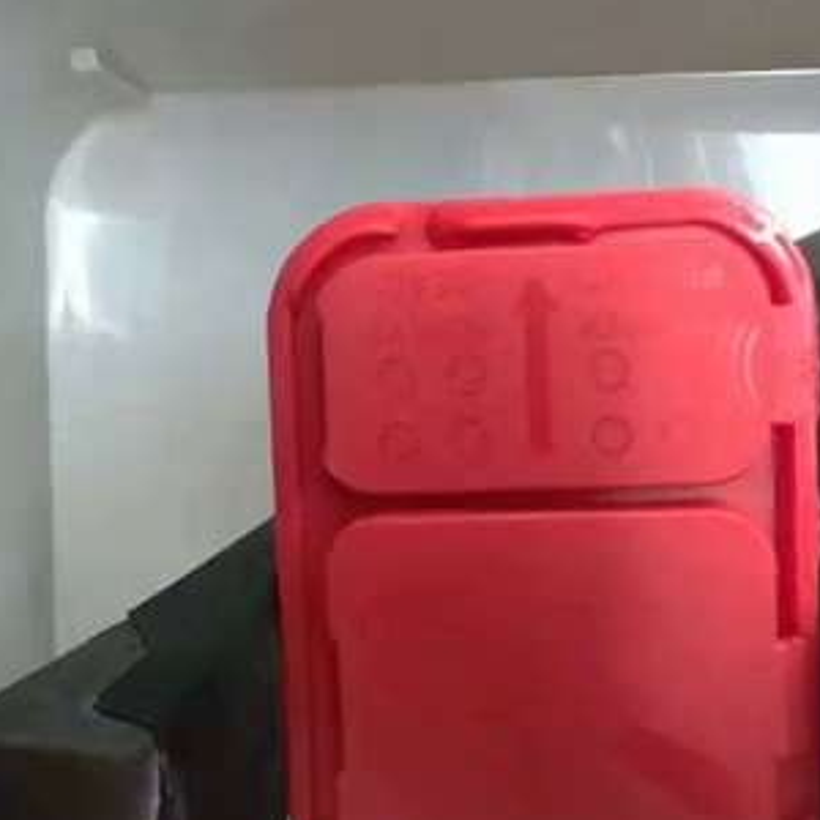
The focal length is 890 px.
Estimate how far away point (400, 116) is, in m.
0.155
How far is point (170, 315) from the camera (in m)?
0.157
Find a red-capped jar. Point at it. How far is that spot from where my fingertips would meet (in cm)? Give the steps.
Where the fingertips would meet: at (529, 544), depth ≈ 10.9 cm
Red-capped jar: at (545, 553), depth ≈ 7.3 cm
Forward = object depth - fingertip depth = 7.3 - 10.9 = -3.6 cm
Right of the fingertips ≈ -0.2 cm
Down from the fingertips ≈ -0.5 cm
Distance = √(forward² + right² + down²) = √((-3.6)² + (-0.2)² + (-0.5)²) = 3.6 cm
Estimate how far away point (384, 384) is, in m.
0.074
